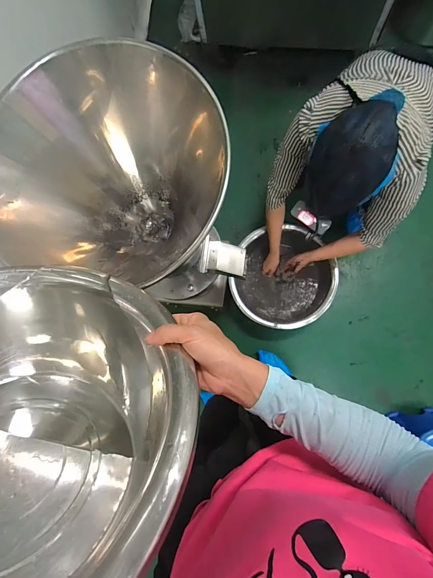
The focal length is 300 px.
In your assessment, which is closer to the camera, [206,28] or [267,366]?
[267,366]

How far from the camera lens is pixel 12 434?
1.223 ft

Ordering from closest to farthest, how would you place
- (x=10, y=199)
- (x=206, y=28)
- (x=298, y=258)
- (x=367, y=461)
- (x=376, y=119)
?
1. (x=367, y=461)
2. (x=10, y=199)
3. (x=376, y=119)
4. (x=298, y=258)
5. (x=206, y=28)

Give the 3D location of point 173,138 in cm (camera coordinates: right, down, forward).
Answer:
(-6.1, -21.2, 43.8)

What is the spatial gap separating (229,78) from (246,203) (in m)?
0.585

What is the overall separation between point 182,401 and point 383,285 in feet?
3.990

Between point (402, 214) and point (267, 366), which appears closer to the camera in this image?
point (267, 366)

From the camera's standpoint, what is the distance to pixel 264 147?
132.1cm

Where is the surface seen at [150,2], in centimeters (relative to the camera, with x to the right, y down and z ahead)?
(-29.2, -127.0, 140.3)

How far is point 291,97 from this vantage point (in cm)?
137.0

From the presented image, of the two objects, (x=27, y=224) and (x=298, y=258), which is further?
(x=298, y=258)

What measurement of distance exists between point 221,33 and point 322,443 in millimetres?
1564

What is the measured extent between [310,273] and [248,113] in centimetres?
78.9

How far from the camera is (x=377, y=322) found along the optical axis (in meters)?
1.212

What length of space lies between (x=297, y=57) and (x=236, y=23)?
0.283 metres

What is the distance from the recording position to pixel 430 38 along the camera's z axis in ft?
4.131

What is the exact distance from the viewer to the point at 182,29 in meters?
1.400

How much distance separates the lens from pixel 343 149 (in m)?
0.602

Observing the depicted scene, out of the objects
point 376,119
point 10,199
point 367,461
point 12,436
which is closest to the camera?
point 367,461

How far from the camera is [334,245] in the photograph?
1.039 metres

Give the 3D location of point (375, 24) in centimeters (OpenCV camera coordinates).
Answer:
(56.8, -93.2, 111.2)

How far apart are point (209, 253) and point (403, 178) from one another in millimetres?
506

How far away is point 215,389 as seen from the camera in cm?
30.5
